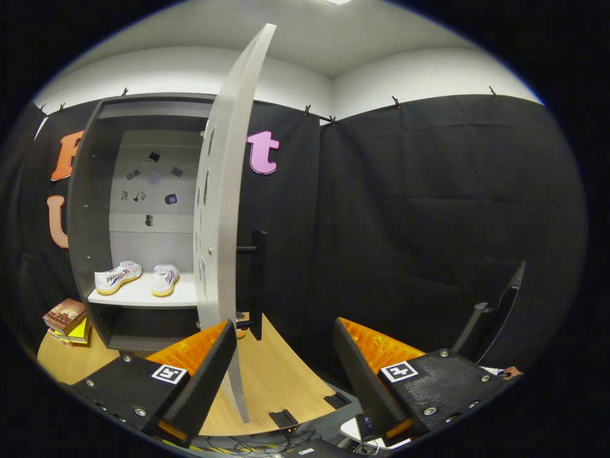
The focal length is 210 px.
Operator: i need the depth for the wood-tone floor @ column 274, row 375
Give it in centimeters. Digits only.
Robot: 45.1
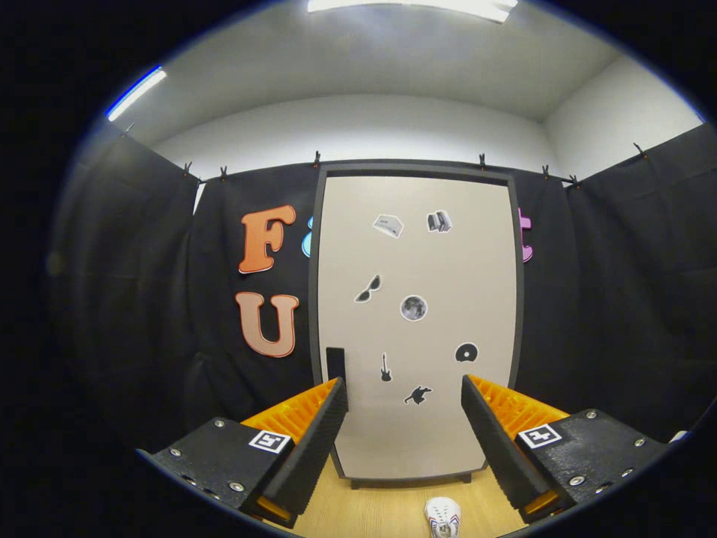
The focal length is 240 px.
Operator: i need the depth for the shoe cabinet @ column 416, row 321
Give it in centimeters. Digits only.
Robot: 38.6
